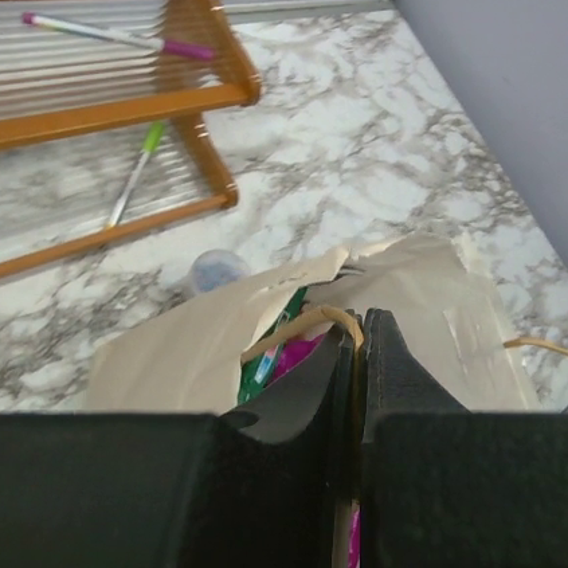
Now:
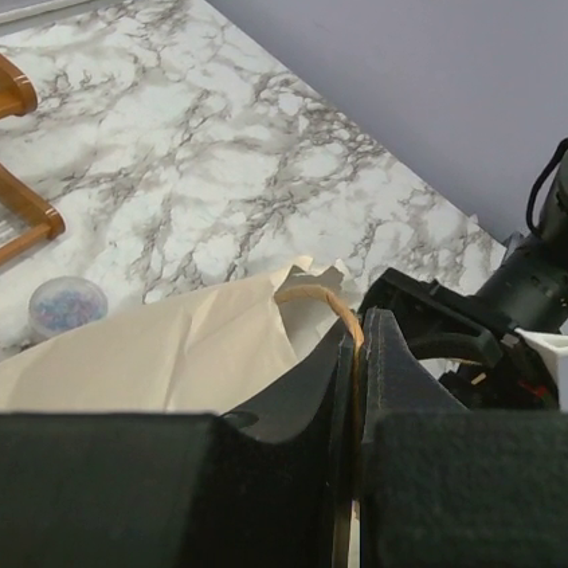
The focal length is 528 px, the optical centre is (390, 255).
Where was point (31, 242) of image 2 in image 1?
[208, 207]
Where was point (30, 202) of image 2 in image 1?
[218, 172]
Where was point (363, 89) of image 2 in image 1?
[526, 148]
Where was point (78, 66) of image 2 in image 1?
[289, 63]
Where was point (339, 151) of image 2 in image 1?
[485, 200]
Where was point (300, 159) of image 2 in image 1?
[448, 198]
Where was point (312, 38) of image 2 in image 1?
[494, 88]
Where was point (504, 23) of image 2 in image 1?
out of view
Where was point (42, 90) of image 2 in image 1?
hidden
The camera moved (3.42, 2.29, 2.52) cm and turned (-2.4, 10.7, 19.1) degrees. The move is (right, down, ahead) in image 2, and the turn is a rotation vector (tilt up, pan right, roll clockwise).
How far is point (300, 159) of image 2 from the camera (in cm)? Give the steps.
Same point in image 1: (448, 198)
Lens distortion: small
With the camera's turn undone = (448, 198) rotated by (2.4, -10.7, -19.1) degrees = (325, 176)
Parallax in x = 325 - 300 = 25 px
Pixels from centre = 325 - 390 = -65 px
Depth = (focal length × move right - pixels from centre × move ahead) / parallax = (528 × 3.42 - (-65) × 2.52) / 25 = (1805.76 - (-163.8)) / 25 = 1969.56 / 25 = 78.8 cm
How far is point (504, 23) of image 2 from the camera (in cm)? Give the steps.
Same point in image 1: out of view, so can't triangulate
Depth by eye ≈ 75.5 cm
